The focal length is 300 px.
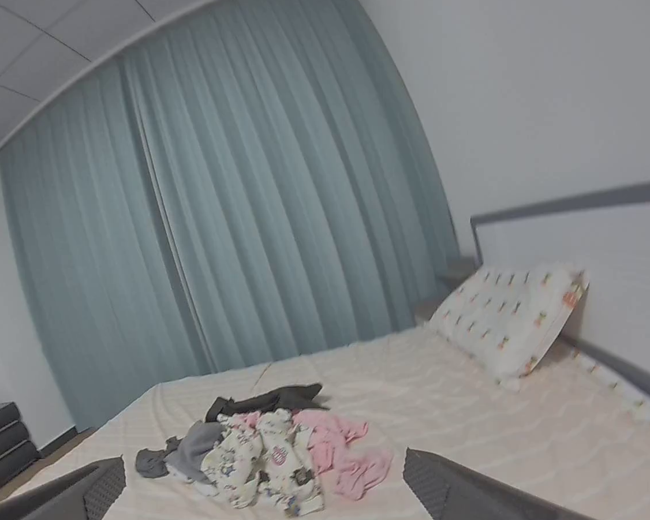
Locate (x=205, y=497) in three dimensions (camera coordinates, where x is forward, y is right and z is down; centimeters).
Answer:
(52.4, -25.9, 55.7)

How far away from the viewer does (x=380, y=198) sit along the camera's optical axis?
180.2cm

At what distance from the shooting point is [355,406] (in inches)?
33.42

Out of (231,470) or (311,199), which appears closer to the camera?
(231,470)

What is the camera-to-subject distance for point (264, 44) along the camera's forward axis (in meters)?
1.765

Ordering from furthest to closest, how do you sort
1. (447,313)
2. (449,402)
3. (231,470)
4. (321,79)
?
(321,79) → (447,313) → (449,402) → (231,470)

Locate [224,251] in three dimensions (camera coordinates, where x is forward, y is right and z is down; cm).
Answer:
(178.3, -61.4, -6.4)

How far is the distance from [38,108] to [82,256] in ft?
4.876

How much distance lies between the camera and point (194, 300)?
1.781m

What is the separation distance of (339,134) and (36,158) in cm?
247.8

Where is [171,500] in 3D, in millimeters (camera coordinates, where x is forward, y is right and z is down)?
(515, -352, 585)

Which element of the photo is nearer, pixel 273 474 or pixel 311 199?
pixel 273 474

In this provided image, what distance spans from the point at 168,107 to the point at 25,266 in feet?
6.095

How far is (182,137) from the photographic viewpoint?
1771 millimetres

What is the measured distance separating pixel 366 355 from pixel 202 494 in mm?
892

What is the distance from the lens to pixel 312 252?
1.788 m

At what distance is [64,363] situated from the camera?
5.909 ft

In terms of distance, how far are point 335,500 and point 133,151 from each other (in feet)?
7.368

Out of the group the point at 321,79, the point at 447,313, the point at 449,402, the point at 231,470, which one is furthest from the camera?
the point at 321,79

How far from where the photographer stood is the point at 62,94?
1775 millimetres

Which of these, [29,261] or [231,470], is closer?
[231,470]

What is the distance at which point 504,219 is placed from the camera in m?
1.171

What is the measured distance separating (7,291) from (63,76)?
1882mm
